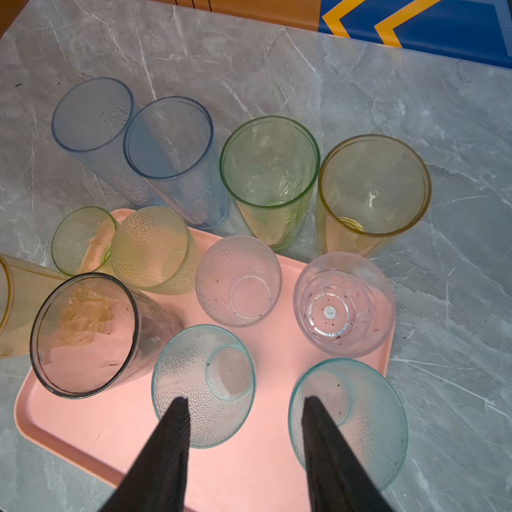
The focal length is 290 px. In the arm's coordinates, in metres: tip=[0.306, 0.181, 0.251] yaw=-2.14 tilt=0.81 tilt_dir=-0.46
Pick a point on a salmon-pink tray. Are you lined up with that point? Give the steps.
Salmon-pink tray: pixel (247, 473)
Going straight down, the gripper lands at: (278, 376)
Error right in the image ≈ -0.033 m
Error up in the image ≈ -0.086 m
Image right, in the arm's axes = (cos(yaw), sin(yaw)) = (cos(-2.14), sin(-2.14)) = (-0.539, -0.842)
Image up, in the arm's axes = (-sin(yaw), cos(yaw)) = (0.842, -0.539)
Move = error right × image right + error up × image up = -0.033 × (-0.539, -0.842) + (-0.086) × (0.842, -0.539) = (-0.055, 0.074) m
New position = tip + move = (0.306, 0.181) + (-0.055, 0.074) = (0.251, 0.255) m
Length of the move = √((-0.055)² + 0.074²) = 0.092 m
Lined up (within 0.02 m)? 0.092 ≥ 0.02, so no
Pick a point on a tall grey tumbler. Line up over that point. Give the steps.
Tall grey tumbler: pixel (94, 112)
Going straight down, the gripper lands at: (278, 376)
Error right in the image ≈ -0.188 m
Error up in the image ≈ 0.248 m
Image right, in the arm's axes = (cos(yaw), sin(yaw)) = (cos(-2.14), sin(-2.14)) = (-0.539, -0.842)
Image up, in the arm's axes = (-sin(yaw), cos(yaw)) = (0.842, -0.539)
Move = error right × image right + error up × image up = -0.188 × (-0.539, -0.842) + 0.248 × (0.842, -0.539) = (0.310, 0.025) m
New position = tip + move = (0.306, 0.181) + (0.310, 0.025) = (0.616, 0.206) m
Length of the move = √(0.310² + 0.025²) = 0.311 m
Lined up before the move (within 0.02 m)? 0.311 ≥ 0.02, so no
